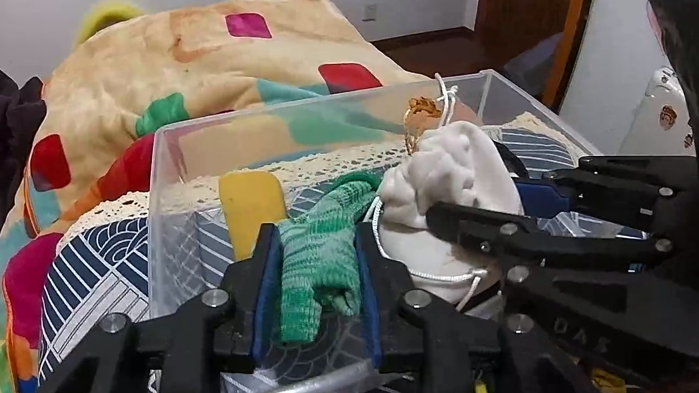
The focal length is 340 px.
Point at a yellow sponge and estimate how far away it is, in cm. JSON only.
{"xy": [254, 206], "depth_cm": 19.2}
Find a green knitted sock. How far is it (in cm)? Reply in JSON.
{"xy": [318, 250], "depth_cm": 10.9}
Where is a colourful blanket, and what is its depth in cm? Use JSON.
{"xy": [207, 56], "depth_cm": 54.7}
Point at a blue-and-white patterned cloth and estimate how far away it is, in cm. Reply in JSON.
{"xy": [91, 289], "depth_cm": 17.0}
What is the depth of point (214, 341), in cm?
6.6
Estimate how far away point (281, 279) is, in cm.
10.3
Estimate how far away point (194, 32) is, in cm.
59.8
